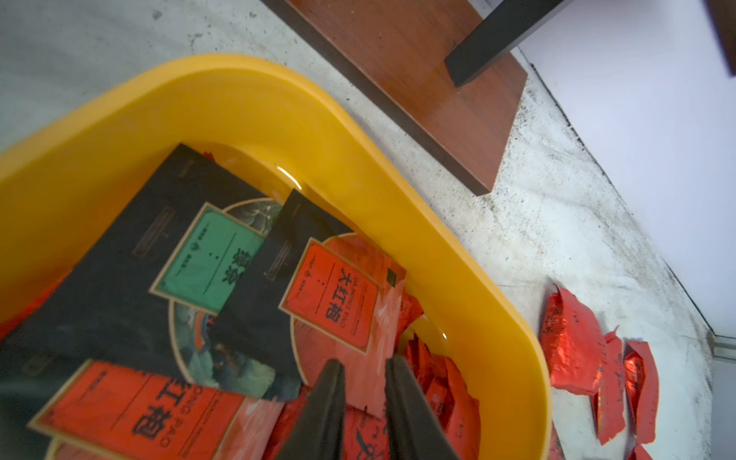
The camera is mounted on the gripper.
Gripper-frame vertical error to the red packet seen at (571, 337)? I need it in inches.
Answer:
4.1 in down
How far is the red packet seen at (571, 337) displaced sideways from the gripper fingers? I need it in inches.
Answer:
7.4 in right
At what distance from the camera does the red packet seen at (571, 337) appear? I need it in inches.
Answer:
9.2 in
